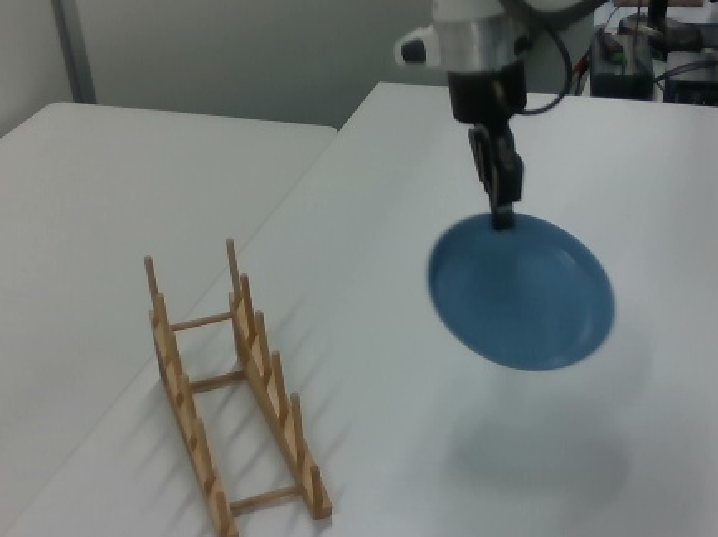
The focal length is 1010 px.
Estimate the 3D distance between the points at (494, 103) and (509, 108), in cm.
1.7
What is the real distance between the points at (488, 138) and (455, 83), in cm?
6.4
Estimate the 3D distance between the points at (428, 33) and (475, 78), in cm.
6.2
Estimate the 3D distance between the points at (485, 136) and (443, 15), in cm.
13.1
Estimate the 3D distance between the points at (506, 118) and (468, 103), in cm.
4.0
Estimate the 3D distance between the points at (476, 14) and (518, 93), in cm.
9.4
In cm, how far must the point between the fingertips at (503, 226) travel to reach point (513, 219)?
1.7
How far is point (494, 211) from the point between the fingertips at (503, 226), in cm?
2.7
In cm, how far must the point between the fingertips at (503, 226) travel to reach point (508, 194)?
6.1
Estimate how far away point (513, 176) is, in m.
0.998
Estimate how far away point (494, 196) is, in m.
1.033
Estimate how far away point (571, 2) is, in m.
0.821
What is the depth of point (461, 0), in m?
0.929
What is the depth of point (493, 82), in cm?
99.4
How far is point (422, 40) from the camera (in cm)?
98.7
